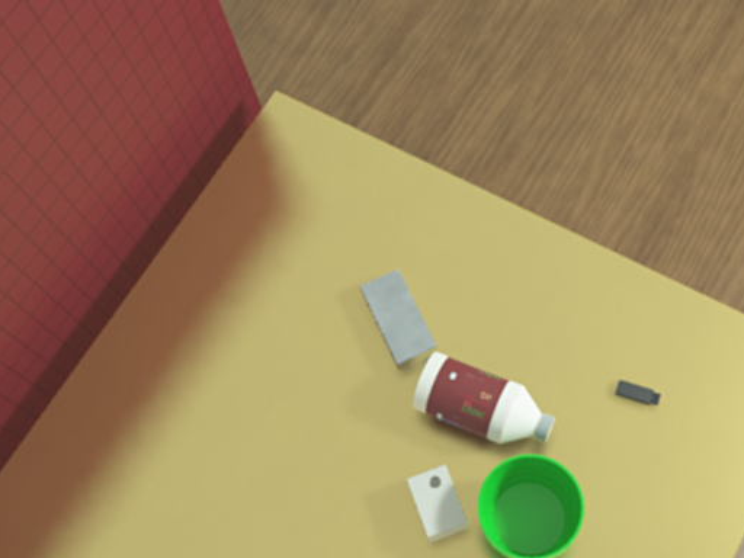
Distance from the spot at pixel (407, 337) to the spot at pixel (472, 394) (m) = 0.12
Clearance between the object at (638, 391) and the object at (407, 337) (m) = 0.21
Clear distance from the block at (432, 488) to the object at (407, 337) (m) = 0.13
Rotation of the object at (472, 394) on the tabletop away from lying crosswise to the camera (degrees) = 25
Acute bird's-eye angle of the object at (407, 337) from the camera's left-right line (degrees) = 67
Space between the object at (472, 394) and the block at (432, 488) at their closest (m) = 0.05
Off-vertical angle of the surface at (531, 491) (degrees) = 89
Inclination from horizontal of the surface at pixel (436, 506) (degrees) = 0
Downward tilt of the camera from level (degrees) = 65
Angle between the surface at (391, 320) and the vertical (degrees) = 90
